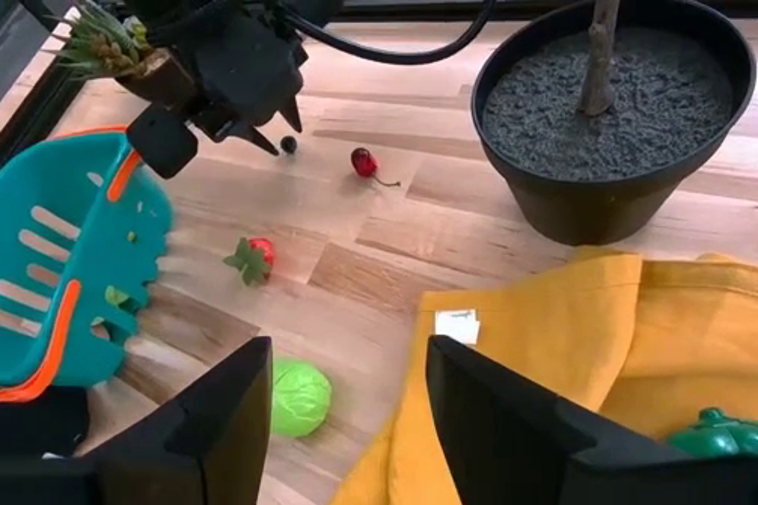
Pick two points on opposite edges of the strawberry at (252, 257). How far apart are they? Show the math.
True size ≈ 3.2 cm
Edges: (236, 245), (269, 271)
Size in pixels = √((269 - 236)² + (271 - 245)²) = 42 px
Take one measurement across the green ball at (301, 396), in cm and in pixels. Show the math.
True size ≈ 4.6 cm
Edges: (299, 436), (303, 361)
Size in pixels = √((303 - 299)² + (436 - 361)²) = 75 px
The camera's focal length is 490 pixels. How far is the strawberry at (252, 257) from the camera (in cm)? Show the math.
Depth = focal length · true size / size in pixels = 490 · 3.2 / 42 = 37.3 cm
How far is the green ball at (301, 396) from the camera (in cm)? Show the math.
Depth = focal length · true size / size in pixels = 490 · 4.6 / 75 = 30.1 cm
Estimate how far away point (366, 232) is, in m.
0.379
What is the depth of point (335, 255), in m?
0.381
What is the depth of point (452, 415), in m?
0.089
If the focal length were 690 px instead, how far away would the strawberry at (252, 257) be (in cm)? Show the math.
Depth = focal length · true size / size in pixels = 690 · 3.2 / 42 = 52.6 cm
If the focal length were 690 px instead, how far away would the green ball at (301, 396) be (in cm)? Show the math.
Depth = focal length · true size / size in pixels = 690 · 4.6 / 75 = 42.3 cm
